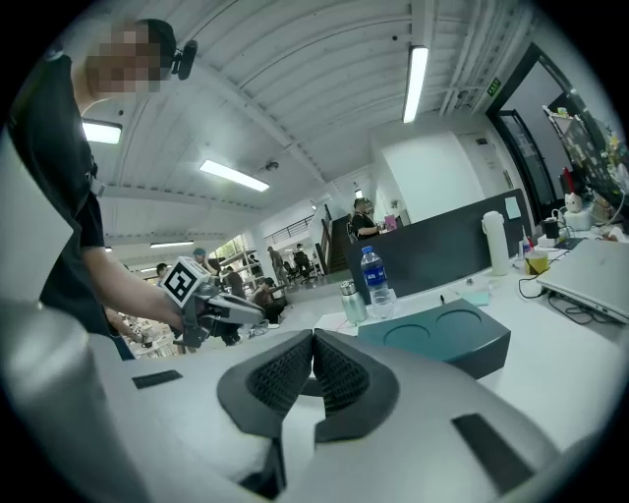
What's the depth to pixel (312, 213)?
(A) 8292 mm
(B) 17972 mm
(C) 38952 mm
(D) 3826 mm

(D)

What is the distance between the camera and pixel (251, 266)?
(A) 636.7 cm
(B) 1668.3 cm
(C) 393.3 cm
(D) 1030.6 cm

(C)

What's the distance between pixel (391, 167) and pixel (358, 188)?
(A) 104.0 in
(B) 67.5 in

(B)

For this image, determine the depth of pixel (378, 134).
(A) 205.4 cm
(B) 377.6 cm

(A)

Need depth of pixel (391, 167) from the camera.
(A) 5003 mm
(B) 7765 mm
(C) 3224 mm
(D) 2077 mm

(D)

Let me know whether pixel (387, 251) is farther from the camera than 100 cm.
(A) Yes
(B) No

(B)

